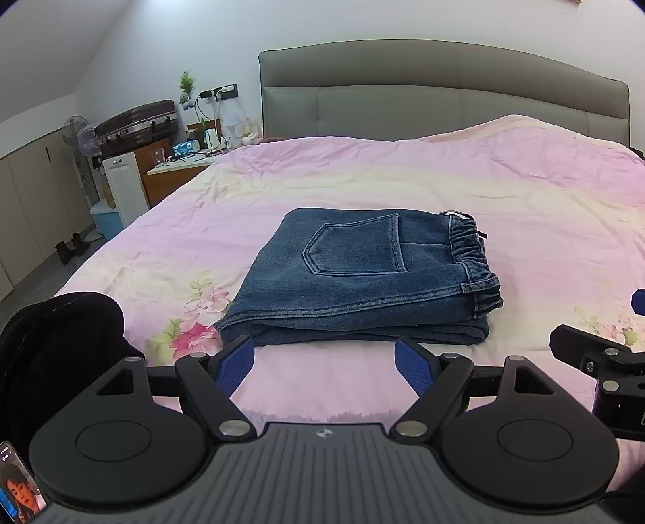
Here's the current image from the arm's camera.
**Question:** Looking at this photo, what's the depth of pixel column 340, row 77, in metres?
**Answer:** 1.136 m

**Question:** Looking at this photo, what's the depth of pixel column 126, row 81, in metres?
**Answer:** 1.568 m

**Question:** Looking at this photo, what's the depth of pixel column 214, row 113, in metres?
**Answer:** 1.655 m

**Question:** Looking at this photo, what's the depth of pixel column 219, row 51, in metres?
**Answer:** 1.414 m

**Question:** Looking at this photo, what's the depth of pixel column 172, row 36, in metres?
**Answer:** 1.364 m

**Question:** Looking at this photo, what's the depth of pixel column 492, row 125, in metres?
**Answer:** 0.881 m

